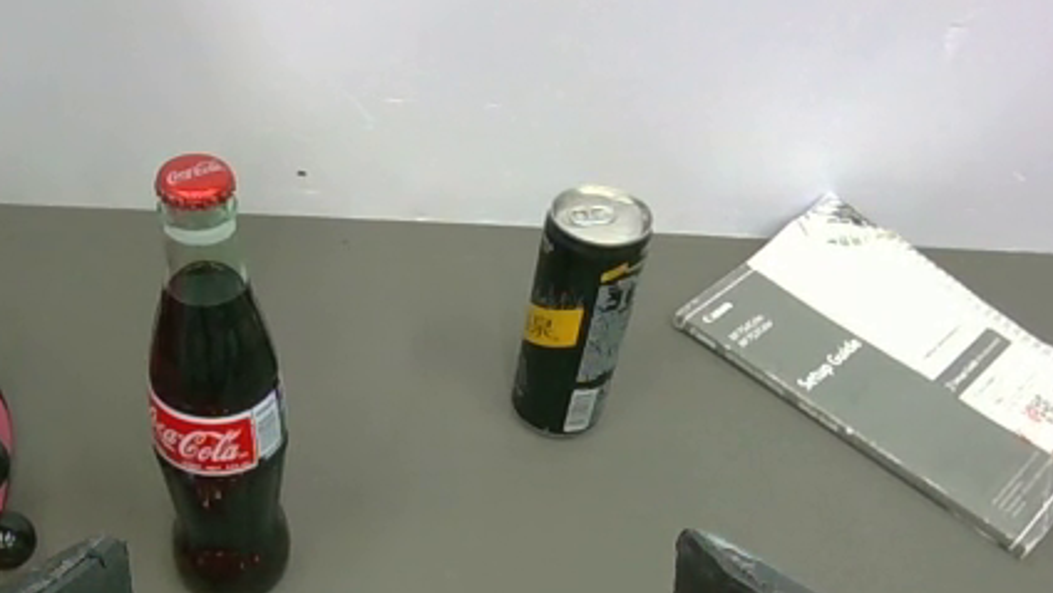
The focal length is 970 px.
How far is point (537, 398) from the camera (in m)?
0.576
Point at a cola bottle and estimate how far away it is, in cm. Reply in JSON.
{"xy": [217, 410], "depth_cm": 39.5}
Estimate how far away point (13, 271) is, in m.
0.663
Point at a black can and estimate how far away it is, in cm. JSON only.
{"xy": [597, 229], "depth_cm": 49.9}
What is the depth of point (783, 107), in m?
0.673
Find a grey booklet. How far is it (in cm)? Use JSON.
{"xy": [1002, 423], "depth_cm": 61.9}
